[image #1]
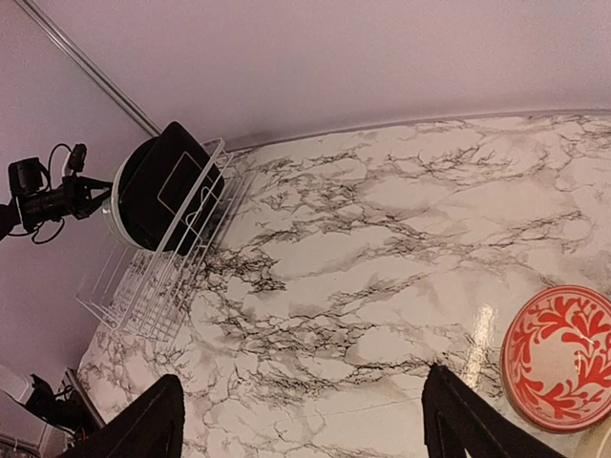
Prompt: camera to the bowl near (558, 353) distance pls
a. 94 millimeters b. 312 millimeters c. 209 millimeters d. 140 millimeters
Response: c. 209 millimeters

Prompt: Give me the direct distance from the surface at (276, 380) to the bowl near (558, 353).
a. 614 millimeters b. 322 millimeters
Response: b. 322 millimeters

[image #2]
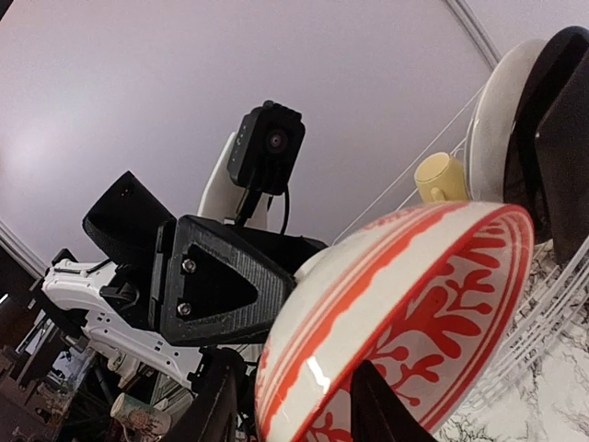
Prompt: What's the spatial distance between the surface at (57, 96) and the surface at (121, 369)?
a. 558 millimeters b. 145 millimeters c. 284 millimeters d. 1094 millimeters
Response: d. 1094 millimeters

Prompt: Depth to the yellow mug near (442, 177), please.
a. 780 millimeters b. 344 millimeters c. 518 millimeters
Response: b. 344 millimeters

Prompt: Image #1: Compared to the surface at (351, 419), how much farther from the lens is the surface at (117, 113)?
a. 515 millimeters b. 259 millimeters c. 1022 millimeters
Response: a. 515 millimeters

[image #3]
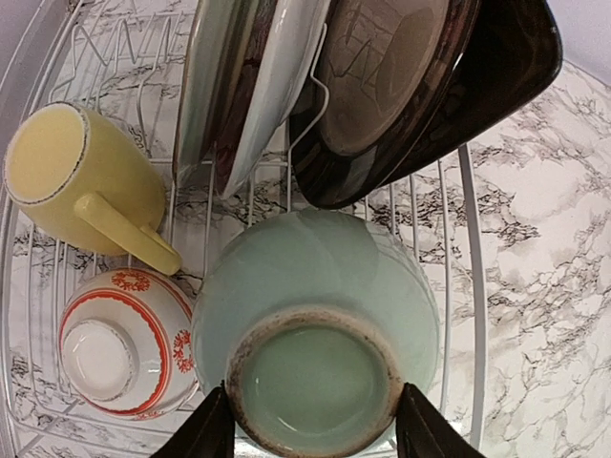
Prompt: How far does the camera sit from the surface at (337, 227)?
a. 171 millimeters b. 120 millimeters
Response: b. 120 millimeters

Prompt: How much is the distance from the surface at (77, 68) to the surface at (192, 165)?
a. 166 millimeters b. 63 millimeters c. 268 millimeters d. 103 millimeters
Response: c. 268 millimeters

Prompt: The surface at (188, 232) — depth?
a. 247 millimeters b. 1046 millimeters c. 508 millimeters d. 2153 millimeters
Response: a. 247 millimeters

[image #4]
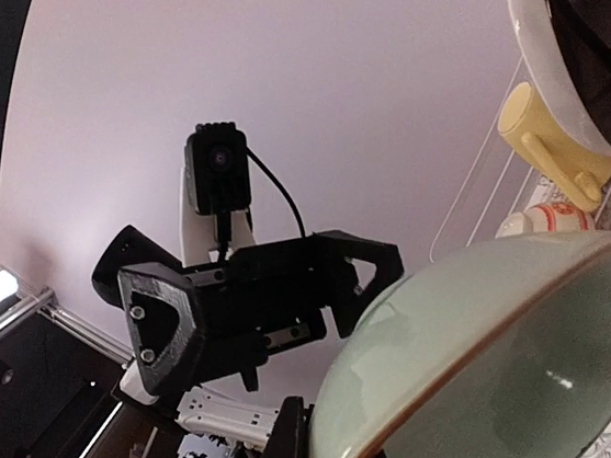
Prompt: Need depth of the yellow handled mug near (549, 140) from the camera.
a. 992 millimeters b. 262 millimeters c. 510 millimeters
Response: b. 262 millimeters

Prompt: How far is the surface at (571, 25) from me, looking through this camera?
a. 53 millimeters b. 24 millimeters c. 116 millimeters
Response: c. 116 millimeters

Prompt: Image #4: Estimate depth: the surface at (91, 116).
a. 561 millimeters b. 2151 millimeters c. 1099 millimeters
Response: a. 561 millimeters

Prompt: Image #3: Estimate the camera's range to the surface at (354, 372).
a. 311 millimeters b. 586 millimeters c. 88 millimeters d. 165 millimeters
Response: c. 88 millimeters

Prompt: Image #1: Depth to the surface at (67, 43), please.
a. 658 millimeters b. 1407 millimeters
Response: a. 658 millimeters

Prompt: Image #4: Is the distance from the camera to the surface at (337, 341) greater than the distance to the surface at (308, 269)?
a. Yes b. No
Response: a. Yes

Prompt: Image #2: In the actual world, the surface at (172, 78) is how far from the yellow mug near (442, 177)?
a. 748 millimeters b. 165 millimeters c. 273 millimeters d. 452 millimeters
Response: d. 452 millimeters

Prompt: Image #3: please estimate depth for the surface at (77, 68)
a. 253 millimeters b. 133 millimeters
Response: a. 253 millimeters

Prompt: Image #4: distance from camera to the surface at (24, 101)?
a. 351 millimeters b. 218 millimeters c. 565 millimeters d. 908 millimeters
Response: c. 565 millimeters

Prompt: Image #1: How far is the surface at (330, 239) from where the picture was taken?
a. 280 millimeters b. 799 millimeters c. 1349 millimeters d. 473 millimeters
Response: d. 473 millimeters

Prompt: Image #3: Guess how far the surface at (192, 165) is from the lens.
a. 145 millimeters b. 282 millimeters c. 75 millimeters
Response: a. 145 millimeters

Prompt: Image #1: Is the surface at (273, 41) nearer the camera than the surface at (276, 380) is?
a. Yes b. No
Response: b. No

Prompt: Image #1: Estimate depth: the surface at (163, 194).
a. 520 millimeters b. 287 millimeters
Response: a. 520 millimeters

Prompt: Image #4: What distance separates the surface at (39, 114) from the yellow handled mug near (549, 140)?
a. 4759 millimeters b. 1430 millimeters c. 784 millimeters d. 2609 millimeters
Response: c. 784 millimeters

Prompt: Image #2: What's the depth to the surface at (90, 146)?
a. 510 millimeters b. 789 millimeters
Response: a. 510 millimeters

